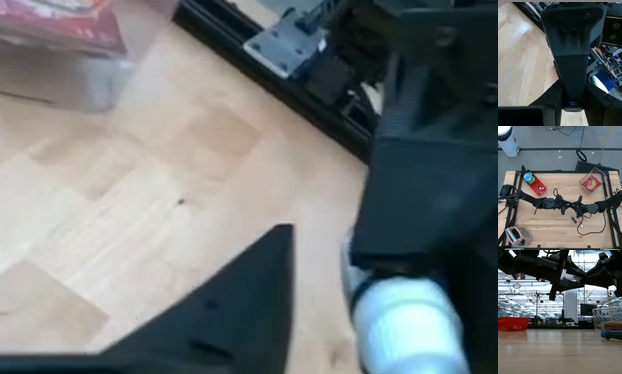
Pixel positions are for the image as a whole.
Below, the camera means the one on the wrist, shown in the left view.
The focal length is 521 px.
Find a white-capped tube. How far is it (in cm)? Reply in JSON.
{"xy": [410, 338], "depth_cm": 7.6}
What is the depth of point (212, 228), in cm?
31.6
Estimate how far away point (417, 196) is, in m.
0.100
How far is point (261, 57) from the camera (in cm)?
47.1
